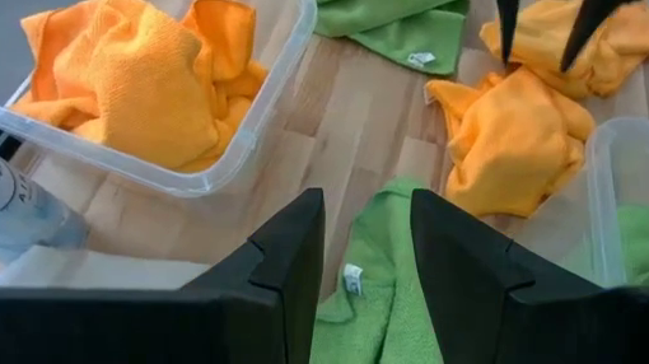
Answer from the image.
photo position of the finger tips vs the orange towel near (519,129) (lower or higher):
lower
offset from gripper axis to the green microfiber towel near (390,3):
0.053 m right and 0.040 m up
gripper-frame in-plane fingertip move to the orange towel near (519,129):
0.157 m right and 0.064 m down
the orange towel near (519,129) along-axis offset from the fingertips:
0.259 m
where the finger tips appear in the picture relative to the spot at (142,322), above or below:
above
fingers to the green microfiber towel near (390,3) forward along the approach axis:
0.418 m
